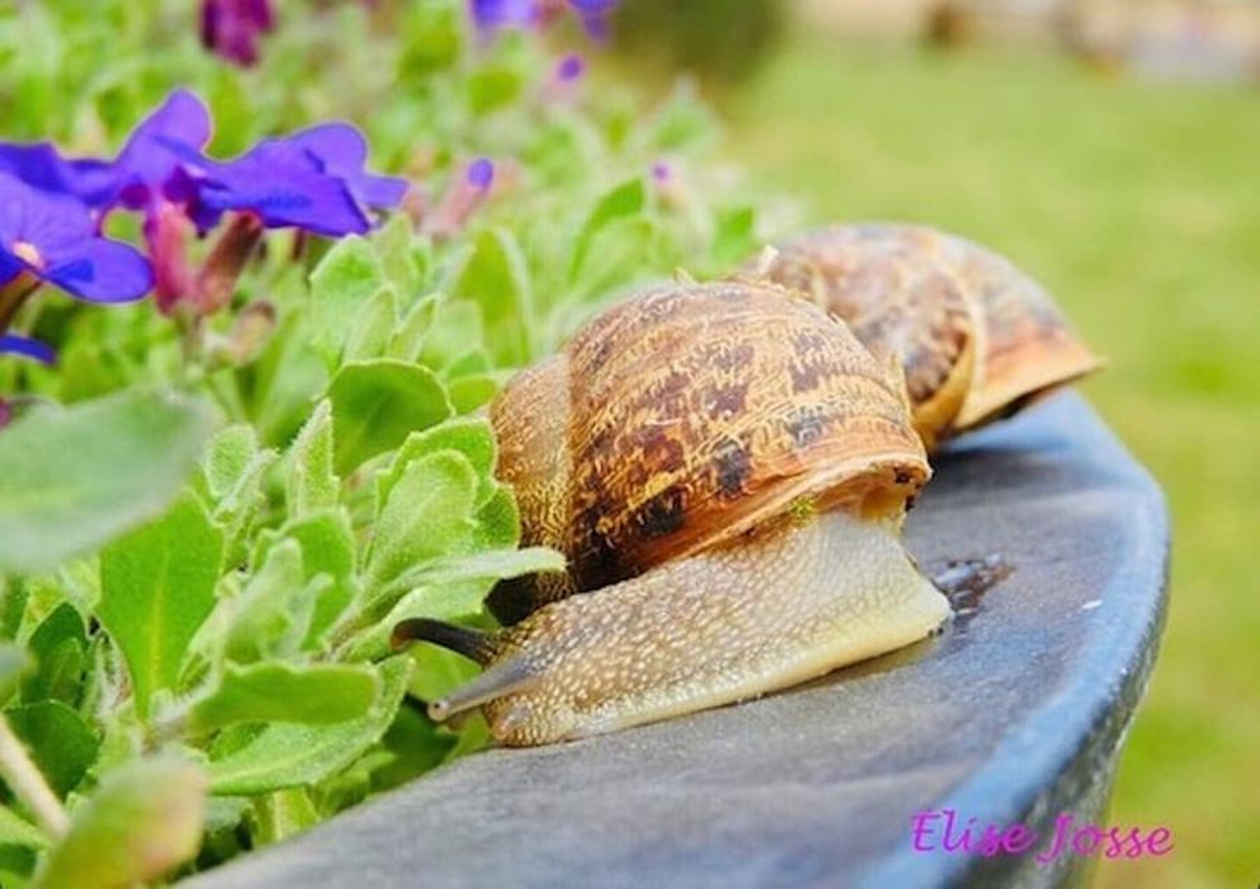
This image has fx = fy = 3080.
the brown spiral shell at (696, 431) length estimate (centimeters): 3.1
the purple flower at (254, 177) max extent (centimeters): 2.4
